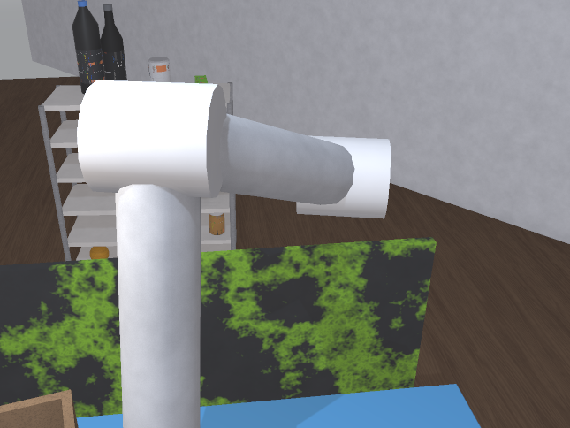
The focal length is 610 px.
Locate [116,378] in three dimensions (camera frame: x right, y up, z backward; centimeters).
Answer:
(-32.6, -31.6, -116.9)

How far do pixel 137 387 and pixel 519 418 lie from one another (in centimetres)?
155.9

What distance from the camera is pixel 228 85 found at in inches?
88.37

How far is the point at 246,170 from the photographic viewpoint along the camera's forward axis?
0.534 m

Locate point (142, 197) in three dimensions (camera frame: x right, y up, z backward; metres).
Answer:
(-0.110, 0.013, -0.471)

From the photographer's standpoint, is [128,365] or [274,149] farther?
[274,149]

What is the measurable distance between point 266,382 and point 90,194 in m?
1.378

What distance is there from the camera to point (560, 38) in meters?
2.375

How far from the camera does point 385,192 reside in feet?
2.179

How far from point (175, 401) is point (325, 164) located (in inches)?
10.57

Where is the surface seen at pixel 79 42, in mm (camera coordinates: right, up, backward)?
(-700, 581, -2048)

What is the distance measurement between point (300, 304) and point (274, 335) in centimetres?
8.5

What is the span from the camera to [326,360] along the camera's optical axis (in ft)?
4.035

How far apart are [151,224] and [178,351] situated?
11.4 centimetres

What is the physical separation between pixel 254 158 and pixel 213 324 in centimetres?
66.9

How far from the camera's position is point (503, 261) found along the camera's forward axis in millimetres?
2514

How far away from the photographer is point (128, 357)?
0.514m

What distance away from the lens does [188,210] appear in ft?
1.597

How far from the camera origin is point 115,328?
111.4 centimetres
